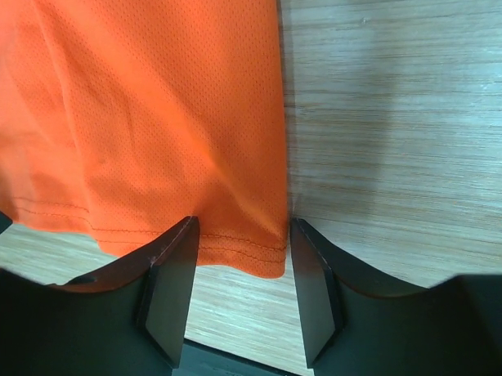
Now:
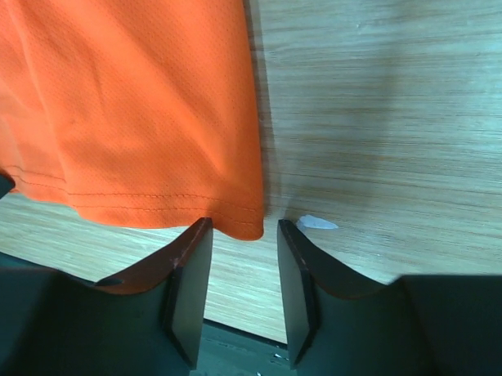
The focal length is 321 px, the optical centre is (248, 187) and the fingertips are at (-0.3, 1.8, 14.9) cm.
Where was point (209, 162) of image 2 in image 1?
[235, 203]
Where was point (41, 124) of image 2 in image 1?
[67, 159]
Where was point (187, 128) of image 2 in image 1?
[215, 172]
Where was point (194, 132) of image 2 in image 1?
[222, 176]
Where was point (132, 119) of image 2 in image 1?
[162, 161]
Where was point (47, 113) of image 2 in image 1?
[78, 152]
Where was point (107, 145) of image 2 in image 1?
[135, 184]
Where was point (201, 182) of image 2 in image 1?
[225, 223]
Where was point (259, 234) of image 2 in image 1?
[281, 272]
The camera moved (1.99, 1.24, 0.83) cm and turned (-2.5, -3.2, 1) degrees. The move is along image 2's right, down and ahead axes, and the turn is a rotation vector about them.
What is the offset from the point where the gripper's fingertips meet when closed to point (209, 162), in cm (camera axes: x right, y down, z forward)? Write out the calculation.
Match in image 1: (235, 203)
Lens distortion: small
With the camera's turn undone = (235, 203) rotated by (2.5, 3.2, -1) degrees = (253, 189)
Shift in x = 253 − 209 = 44 px
Pixels from centre = 253 − 248 = 5 px
Depth = (focal length × move right − pixels from centre × move ahead) / shift = (321 × 1.99 − 5 × 0.83) / 44 = (638.79 − 4.15) / 44 = 634.64 / 44 = 14.4 cm
Right of the camera = (x − centre x) × depth / focal length = (209 − 248) × 14.4 / 321 = -1.7 cm
Down from the camera = (y − centre y) × depth / focal length = (162 − 187) × 14.4 / 321 = -1.1 cm
From the fingertips = (right, down, depth) − fingertips = (-1.7, -1.1, 14.4) − (-0.3, 1.8, 14.9) = (-1.4, -2.9, -0.5) cm
Between the fingers? no
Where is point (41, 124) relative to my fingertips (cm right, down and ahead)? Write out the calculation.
Match in image 1: (67, 159)
Lens distortion: small
With the camera's turn undone = (67, 159) rotated by (2.5, 3.2, -1) degrees = (89, 149)
Shift in x = 89 − 41 = 48 px
Pixels from centre = 89 − 248 = -159 px
Depth = (focal length × move right − pixels from centre × move ahead) / shift = (321 × 1.99 − (-159) × 0.83) / 48 = (638.79 − (-131.97)) / 48 = 770.76 / 48 = 16.1 cm
Right of the camera = (x − centre x) × depth / focal length = (41 − 248) × 16.1 / 321 = -10.4 cm
Down from the camera = (y − centre y) × depth / focal length = (124 − 187) × 16.1 / 321 = -3.2 cm
From the fingertips = (right, down, depth) − fingertips = (-10.4, -3.2, 16.1) − (-0.3, 1.8, 14.9) = (-10.1, -5.0, 1.2) cm
Between the fingers? no
